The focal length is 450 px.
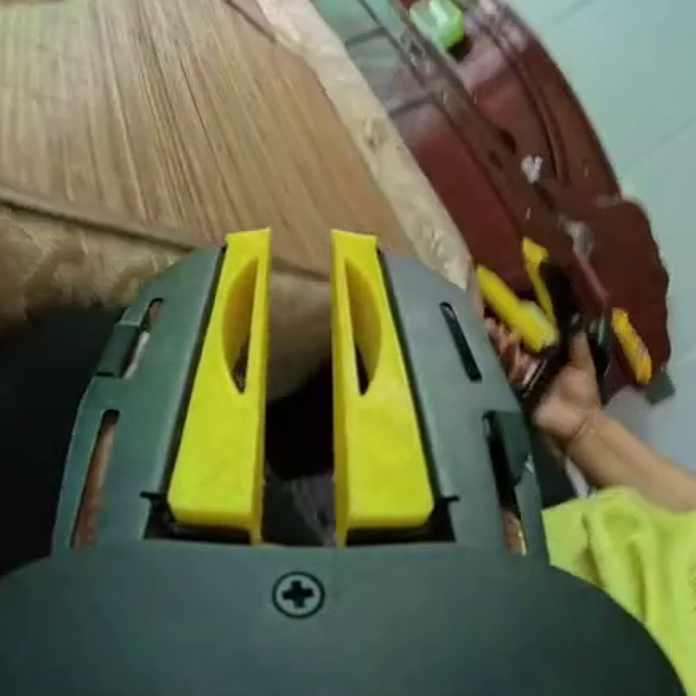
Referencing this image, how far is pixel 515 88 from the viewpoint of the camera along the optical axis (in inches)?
45.01

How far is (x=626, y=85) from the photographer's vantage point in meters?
1.06

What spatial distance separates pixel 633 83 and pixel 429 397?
4.913 ft

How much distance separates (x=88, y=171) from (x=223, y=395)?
9.07 inches

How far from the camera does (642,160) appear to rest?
3.524 ft

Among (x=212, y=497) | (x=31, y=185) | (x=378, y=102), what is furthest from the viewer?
(x=378, y=102)

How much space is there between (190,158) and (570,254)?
0.98 meters

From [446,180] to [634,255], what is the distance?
55.9 cm

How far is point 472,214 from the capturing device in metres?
1.04

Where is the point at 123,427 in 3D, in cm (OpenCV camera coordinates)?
(-3.8, 1.5, 7.3)

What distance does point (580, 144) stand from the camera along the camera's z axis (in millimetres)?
1097

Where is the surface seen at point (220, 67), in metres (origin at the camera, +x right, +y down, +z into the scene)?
(-0.162, -0.358, 0.486)

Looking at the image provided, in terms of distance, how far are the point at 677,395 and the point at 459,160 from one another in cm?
91.1

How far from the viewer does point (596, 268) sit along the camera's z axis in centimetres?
109.4

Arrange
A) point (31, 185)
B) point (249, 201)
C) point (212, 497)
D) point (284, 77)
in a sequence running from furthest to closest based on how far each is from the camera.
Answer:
1. point (284, 77)
2. point (249, 201)
3. point (31, 185)
4. point (212, 497)

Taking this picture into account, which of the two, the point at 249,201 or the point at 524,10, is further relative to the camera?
the point at 524,10

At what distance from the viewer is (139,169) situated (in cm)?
27.2

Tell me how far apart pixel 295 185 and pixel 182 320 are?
46.1cm

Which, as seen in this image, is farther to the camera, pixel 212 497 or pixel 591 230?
pixel 591 230

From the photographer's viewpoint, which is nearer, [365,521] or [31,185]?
[365,521]

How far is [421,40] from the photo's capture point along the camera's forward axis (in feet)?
3.73

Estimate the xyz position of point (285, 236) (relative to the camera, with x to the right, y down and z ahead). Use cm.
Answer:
(-5.9, -10.6, 41.9)

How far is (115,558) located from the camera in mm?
53
